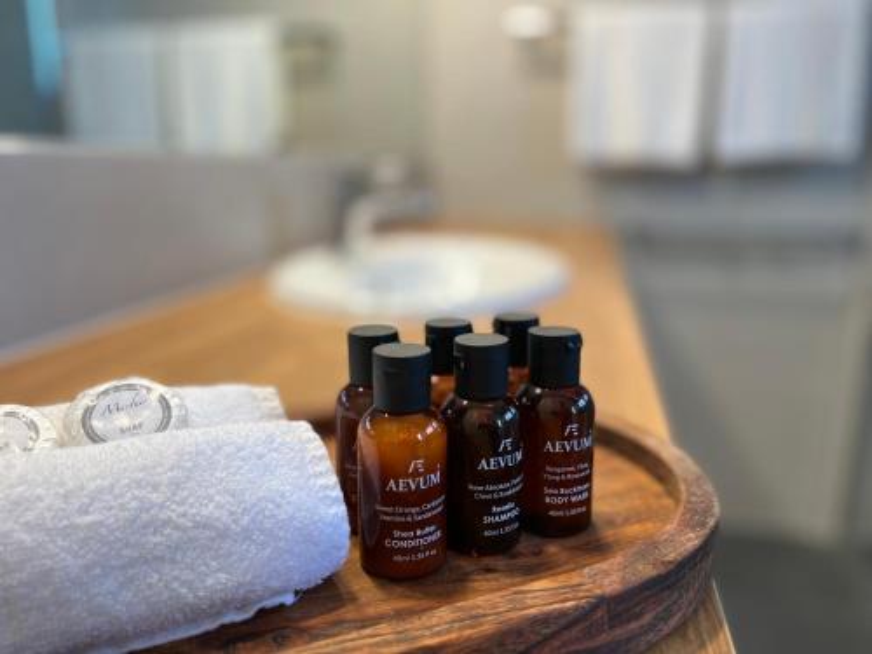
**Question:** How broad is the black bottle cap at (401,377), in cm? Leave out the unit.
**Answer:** 2.1

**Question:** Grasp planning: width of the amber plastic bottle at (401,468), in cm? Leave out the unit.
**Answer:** 3.2

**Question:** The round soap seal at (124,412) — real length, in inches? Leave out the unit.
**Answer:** 1.8

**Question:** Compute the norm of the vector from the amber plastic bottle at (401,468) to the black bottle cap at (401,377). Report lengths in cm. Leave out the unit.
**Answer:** 3.4

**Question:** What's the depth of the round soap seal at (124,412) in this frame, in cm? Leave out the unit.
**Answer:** 45.6

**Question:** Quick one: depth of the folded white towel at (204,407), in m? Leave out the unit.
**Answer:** 0.484

